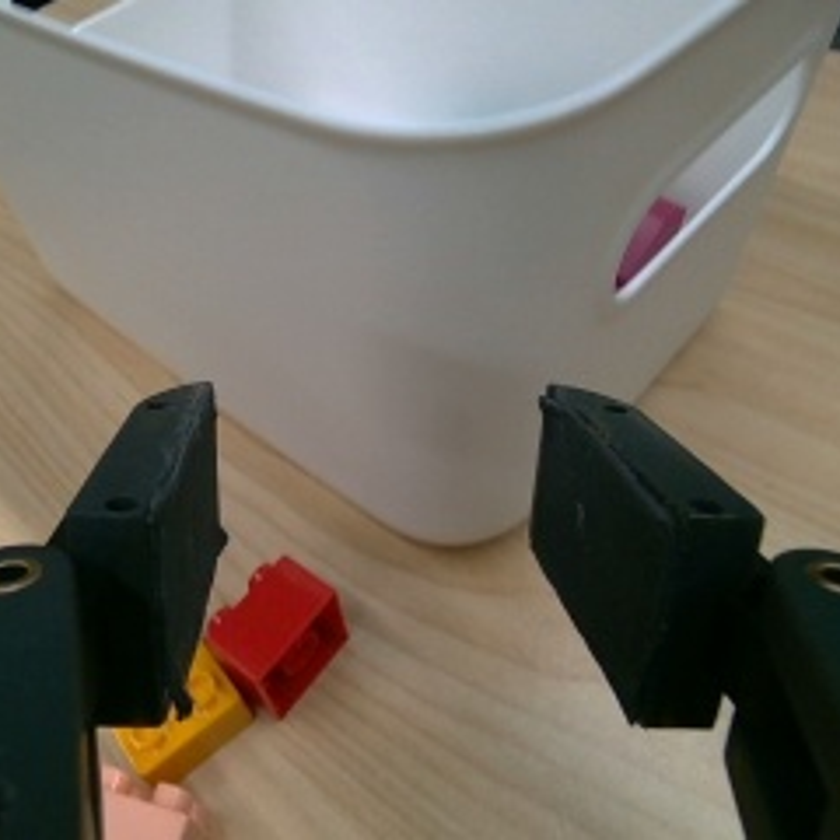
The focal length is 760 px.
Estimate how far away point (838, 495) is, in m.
0.23
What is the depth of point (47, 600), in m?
0.07
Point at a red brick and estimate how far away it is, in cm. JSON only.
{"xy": [278, 635], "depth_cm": 19.3}
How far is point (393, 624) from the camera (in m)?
0.22
